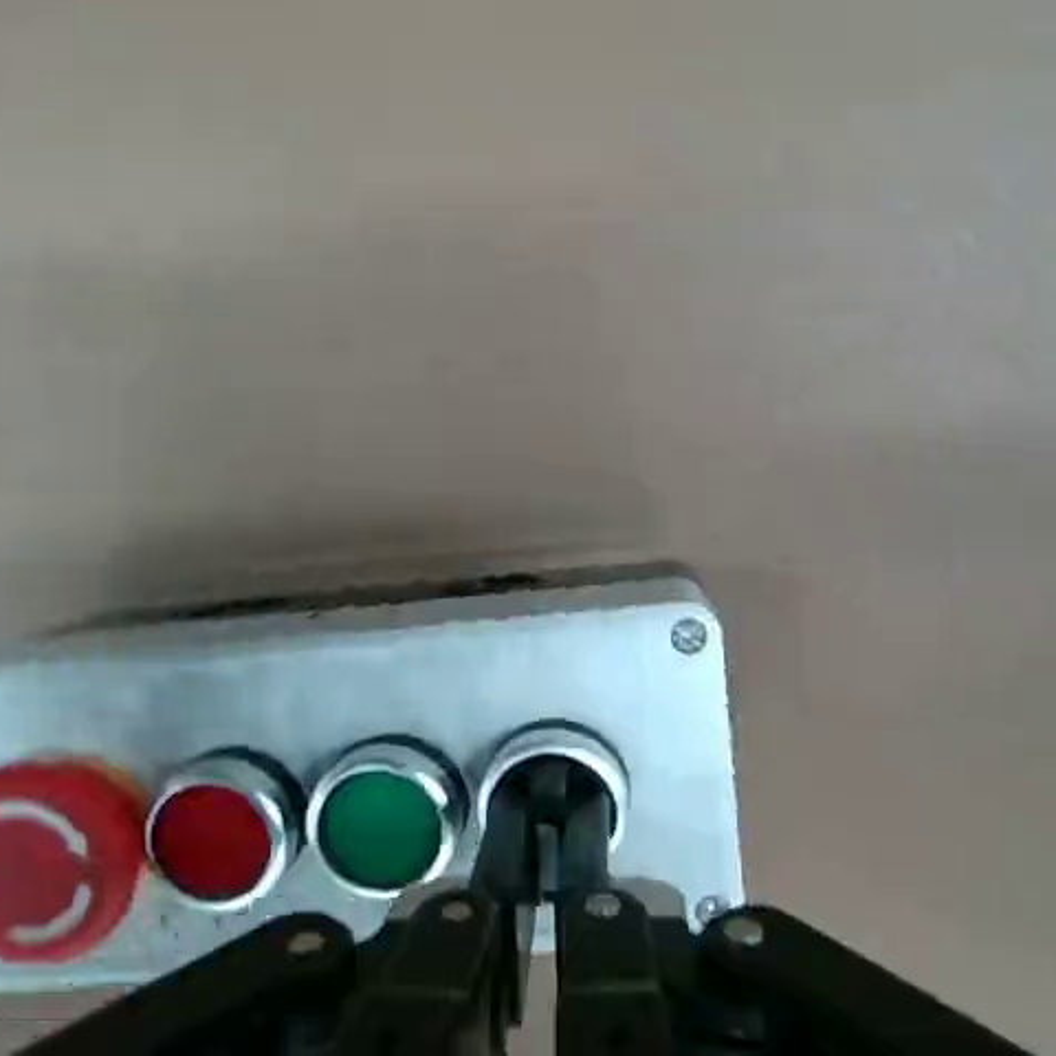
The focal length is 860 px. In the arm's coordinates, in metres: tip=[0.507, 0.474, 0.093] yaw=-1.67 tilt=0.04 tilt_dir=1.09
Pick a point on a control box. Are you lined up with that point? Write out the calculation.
Control box: pixel (427, 680)
Where the gripper would land: (585, 699)
Offset right in the image ≈ -0.027 m
Offset up in the image ≈ 0.024 m
Image right, in the arm's axes = (cos(yaw), sin(yaw)) = (cos(-1.67), sin(-1.67)) = (-0.099, -0.995)
Image up, in the arm's axes = (-sin(yaw), cos(yaw)) = (0.995, -0.099)
Move = offset right · image right + offset up · image up = -0.027 · (-0.099, -0.995) + 0.024 · (0.995, -0.099) = (0.027, 0.024) m
Target = tip + move = (0.507, 0.474) + (0.027, 0.024) = (0.534, 0.498) m
Length of the move = √(0.027² + 0.024²) = 0.036 m
Lined up (within 0.02 m)? 0.036 ≥ 0.02, so no
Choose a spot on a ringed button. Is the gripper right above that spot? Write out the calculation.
Ringed button: pixel (606, 755)
Where the gripper would land: (585, 699)
Offset right in the image ≈ 0.009 m
Offset up in the image ≈ 0.012 m (as if seen from straight overhead; perspective puts the point's pixel below the landing spot)
Image right, in the arm's axes = (cos(yaw), sin(yaw)) = (cos(-1.67), sin(-1.67)) = (-0.099, -0.995)
Image up, in the arm's axes = (-sin(yaw), cos(yaw)) = (0.995, -0.099)
Move = offset right · image right + offset up · image up = 0.009 · (-0.099, -0.995) + 0.012 · (0.995, -0.099) = (0.011, -0.010) m
Target = tip + move = (0.507, 0.474) + (0.011, -0.010) = (0.518, 0.464) m
Length of the move = √(0.011² + (-0.010)²) = 0.015 m
Lined up (within 0.02 m)? 0.015 < 0.02, so yes
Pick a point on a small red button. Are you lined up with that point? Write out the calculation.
Small red button: pixel (223, 841)
Where the gripper would land: (585, 699)
Offset right in the image ≈ -0.065 m
Offset up in the image ≈ -0.004 m
Image right, in the arm's axes = (cos(yaw), sin(yaw)) = (cos(-1.67), sin(-1.67)) = (-0.099, -0.995)
Image up, in the arm's axes = (-sin(yaw), cos(yaw)) = (0.995, -0.099)
Move = offset right · image right + offset up · image up = -0.065 · (-0.099, -0.995) + (-0.004) · (0.995, -0.099) = (0.002, 0.065) m
Target = tip + move = (0.507, 0.474) + (0.002, 0.065) = (0.509, 0.539) m
Length of the move = √(0.002² + 0.065²) = 0.065 m
Lined up (within 0.02 m)? 0.065 ≥ 0.02, so no
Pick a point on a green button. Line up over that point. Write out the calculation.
Green button: pixel (383, 828)
Where the gripper would land: (585, 699)
Offset right in the image ≈ -0.033 m
Offset up in the image ≈ -0.001 m
Image right, in the arm's axes = (cos(yaw), sin(yaw)) = (cos(-1.67), sin(-1.67)) = (-0.099, -0.995)
Image up, in the arm's axes = (-sin(yaw), cos(yaw)) = (0.995, -0.099)
Move = offset right · image right + offset up · image up = -0.033 · (-0.099, -0.995) + (-0.001) · (0.995, -0.099) = (0.002, 0.033) m
Target = tip + move = (0.507, 0.474) + (0.002, 0.033) = (0.509, 0.507) m
Length of the move = √(0.002² + 0.033²) = 0.033 m
Lined up before the move (within 0.02 m)? 0.033 ≥ 0.02, so no
